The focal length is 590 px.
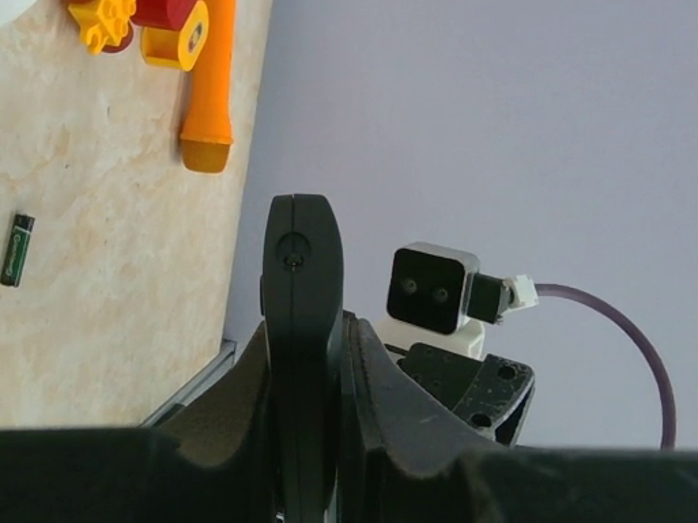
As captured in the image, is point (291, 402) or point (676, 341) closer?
point (291, 402)

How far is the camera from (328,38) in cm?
80.4

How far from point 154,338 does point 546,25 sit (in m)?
0.625

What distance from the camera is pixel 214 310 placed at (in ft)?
2.510

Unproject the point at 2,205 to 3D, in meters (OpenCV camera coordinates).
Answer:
(-0.197, -0.032, 0.321)

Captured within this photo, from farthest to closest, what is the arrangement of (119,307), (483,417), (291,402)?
(119,307) → (483,417) → (291,402)

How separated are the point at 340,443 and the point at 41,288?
0.332 m

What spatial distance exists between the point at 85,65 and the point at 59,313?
0.170 m

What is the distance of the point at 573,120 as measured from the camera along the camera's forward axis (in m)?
0.786

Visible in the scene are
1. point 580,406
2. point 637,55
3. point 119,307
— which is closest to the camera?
point 119,307

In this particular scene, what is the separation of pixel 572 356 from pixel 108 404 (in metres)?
0.611

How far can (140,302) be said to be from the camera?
53.2 cm

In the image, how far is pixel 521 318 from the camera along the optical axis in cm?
82.9

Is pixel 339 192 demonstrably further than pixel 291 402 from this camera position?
Yes

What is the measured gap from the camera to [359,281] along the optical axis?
33.46 inches

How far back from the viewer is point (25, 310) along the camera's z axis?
14.24 inches

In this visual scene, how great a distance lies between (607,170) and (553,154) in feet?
0.240

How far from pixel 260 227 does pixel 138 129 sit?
15.28 inches

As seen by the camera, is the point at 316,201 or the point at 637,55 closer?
the point at 316,201

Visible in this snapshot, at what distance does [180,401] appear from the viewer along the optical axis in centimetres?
68.6

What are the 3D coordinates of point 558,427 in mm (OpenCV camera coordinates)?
(294, 234, 844)

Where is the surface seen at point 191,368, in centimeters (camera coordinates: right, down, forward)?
(-19.5, 13.2, 71.8)

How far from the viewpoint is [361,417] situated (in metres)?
0.094
